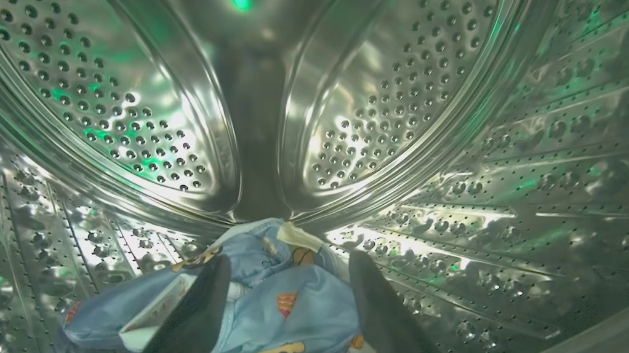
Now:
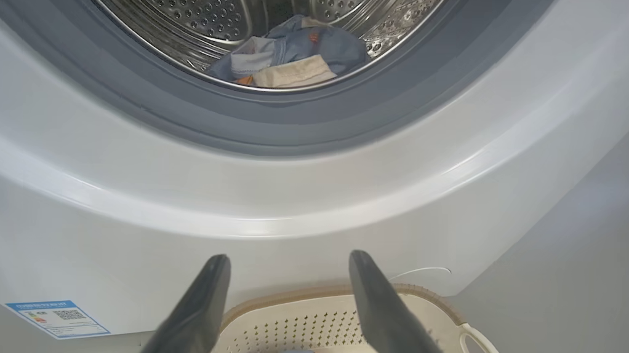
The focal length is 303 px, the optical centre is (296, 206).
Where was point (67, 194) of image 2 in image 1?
out of view
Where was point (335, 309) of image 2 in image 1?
out of view
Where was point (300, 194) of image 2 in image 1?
out of view
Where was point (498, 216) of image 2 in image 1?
out of view
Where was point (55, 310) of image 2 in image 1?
out of view
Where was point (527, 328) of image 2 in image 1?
out of view
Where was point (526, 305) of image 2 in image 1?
out of view
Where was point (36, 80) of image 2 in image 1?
out of view
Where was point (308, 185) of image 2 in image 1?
out of view
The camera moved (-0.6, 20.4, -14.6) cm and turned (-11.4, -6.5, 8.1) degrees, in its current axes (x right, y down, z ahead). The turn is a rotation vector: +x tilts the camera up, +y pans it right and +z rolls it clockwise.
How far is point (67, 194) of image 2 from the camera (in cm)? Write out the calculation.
Same point in image 1: out of view, so can't triangulate
Estimated depth ≈ 20.7 cm
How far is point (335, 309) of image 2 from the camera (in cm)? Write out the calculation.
Same point in image 1: out of view, so can't triangulate
Estimated depth ≈ 36.5 cm
